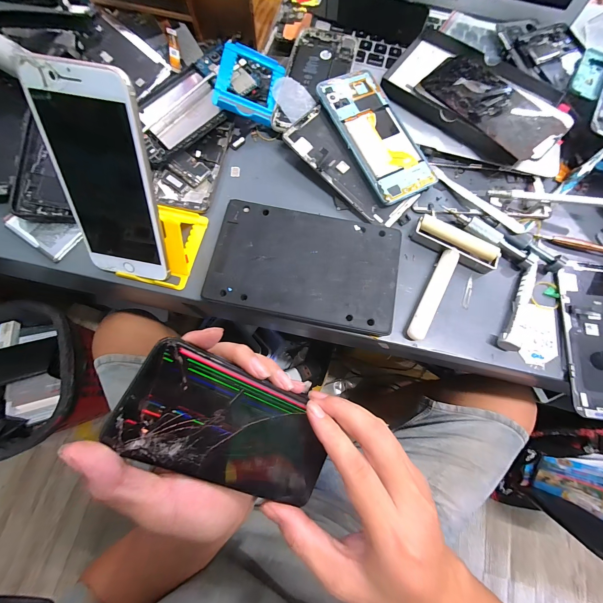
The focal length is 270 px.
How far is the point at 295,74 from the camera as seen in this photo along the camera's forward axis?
1.034 ft

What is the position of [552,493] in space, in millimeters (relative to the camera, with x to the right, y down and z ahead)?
(694, 532, 750)

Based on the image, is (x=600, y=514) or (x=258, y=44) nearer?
(x=258, y=44)

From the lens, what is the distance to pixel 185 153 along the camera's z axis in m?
0.296

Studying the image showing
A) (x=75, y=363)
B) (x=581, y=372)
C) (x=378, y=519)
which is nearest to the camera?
(x=378, y=519)

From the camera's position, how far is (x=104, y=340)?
1.486ft

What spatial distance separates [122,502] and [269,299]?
167 mm

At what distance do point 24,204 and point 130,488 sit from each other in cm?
28.3

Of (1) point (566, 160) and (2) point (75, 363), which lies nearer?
(1) point (566, 160)

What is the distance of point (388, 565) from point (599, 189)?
16.47 inches

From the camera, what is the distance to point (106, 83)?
170 millimetres

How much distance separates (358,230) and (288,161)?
0.389 feet

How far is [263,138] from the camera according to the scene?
1.035 feet

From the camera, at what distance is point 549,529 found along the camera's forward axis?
2.718 feet

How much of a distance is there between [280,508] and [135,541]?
175 millimetres

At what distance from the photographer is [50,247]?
268mm

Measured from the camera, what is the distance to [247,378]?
0.197 meters

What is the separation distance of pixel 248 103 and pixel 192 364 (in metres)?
0.287

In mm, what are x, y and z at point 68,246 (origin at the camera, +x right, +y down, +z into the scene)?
(-233, -55, 272)

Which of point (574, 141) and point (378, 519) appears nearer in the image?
point (378, 519)

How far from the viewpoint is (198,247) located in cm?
27.8

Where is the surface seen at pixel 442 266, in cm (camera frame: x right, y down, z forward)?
(14.0, -3.5, 27.0)

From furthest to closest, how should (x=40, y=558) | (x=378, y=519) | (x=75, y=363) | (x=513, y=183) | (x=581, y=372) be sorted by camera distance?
(x=40, y=558), (x=75, y=363), (x=513, y=183), (x=581, y=372), (x=378, y=519)
